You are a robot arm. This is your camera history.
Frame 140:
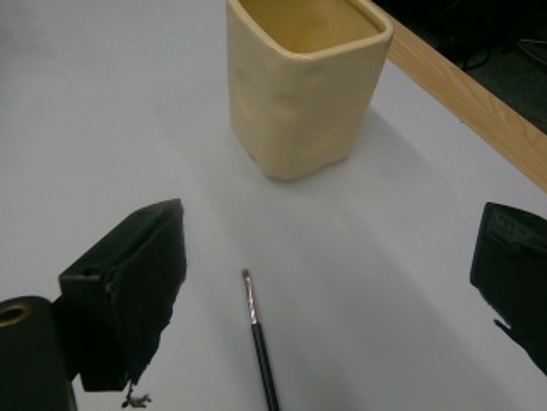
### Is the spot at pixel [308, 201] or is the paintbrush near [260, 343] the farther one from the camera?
the spot at pixel [308, 201]

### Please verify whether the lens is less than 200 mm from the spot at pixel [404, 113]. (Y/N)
N

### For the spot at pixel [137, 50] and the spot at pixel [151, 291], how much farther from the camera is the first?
approximately 287 mm

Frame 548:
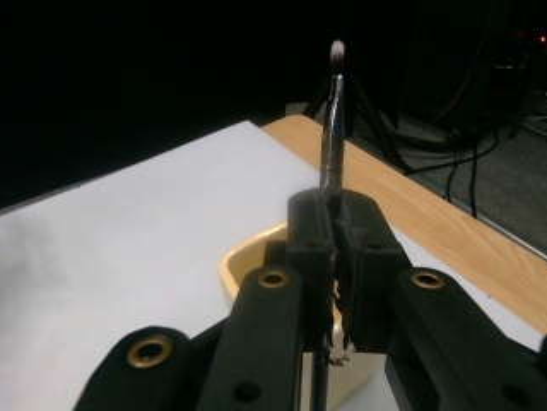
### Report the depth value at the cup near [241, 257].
approximately 233 mm

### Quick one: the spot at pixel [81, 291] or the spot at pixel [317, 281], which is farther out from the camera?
the spot at pixel [81, 291]

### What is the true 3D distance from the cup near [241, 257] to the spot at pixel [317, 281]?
approximately 156 mm

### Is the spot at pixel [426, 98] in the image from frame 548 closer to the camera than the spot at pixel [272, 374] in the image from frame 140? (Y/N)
N

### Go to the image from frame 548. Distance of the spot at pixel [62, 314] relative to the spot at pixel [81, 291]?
approximately 24 mm

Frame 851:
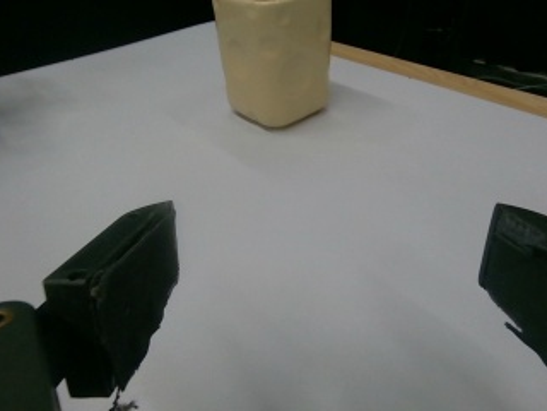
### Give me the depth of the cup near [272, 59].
approximately 300 mm

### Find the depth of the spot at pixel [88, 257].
approximately 69 mm

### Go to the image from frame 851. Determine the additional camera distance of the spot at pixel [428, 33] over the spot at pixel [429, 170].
approximately 1305 mm

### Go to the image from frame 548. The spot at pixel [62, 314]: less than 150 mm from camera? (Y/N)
N

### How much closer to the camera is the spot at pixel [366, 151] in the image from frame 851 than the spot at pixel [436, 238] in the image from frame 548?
77 mm

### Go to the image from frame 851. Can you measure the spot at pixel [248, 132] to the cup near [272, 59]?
approximately 76 mm

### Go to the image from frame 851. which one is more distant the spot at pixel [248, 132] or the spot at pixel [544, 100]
the spot at pixel [544, 100]

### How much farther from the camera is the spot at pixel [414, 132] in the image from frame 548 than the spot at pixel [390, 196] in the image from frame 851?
1362 mm

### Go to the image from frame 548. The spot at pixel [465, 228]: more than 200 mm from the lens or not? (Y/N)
Y

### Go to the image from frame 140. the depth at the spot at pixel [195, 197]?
approximately 272 mm

